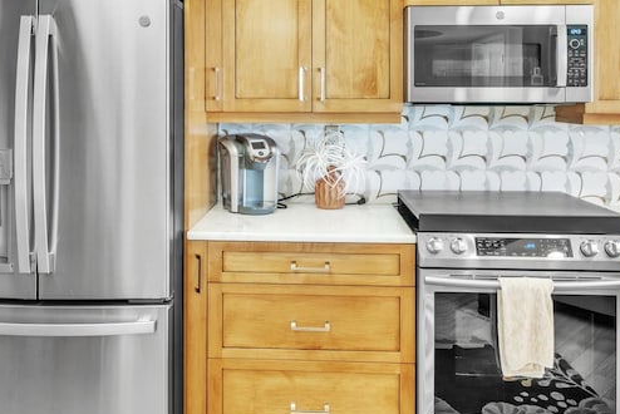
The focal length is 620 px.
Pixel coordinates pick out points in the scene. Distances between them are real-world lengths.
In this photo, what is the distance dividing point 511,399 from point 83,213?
157cm

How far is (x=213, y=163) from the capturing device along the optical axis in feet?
9.13

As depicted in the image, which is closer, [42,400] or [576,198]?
[42,400]

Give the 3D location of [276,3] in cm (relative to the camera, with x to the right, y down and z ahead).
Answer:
(-14, -83, 250)

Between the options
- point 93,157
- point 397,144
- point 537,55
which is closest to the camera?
point 93,157

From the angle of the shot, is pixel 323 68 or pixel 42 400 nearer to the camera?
pixel 42 400

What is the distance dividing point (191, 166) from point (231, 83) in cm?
47

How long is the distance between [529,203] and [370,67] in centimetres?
83

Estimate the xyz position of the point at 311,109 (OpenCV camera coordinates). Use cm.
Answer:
(1, -40, 253)

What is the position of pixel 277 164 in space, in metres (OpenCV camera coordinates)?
(-0.14, -0.18, 2.63)

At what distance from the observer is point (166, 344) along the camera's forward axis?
6.67 ft

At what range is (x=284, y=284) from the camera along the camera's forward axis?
218 cm

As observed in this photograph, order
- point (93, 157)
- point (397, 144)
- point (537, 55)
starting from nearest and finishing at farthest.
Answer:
point (93, 157), point (537, 55), point (397, 144)

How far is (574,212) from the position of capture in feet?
7.16

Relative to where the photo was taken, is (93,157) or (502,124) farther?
(502,124)

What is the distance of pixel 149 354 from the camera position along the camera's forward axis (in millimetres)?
2016

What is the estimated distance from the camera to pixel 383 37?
252 cm

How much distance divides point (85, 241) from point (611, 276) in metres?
1.74

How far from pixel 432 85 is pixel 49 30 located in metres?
1.39

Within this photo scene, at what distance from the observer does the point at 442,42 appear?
2413mm

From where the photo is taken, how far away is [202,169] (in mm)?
2511

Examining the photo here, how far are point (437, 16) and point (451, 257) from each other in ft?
3.14

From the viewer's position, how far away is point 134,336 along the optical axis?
2.01m
